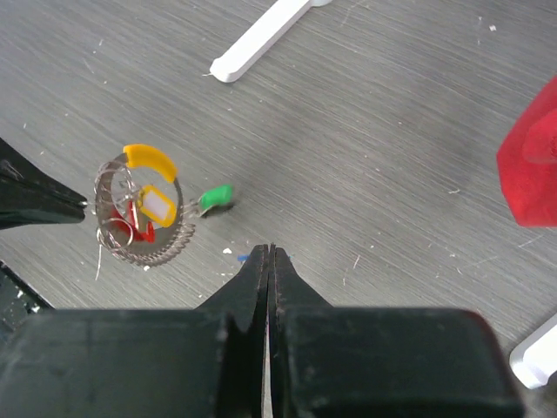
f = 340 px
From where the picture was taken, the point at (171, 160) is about 0.45 m away.
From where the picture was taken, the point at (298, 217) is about 0.41 m away.
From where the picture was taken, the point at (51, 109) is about 0.50 m away.
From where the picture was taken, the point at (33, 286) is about 0.45 m away.
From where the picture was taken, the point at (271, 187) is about 0.42 m away.
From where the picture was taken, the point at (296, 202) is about 0.41 m away.
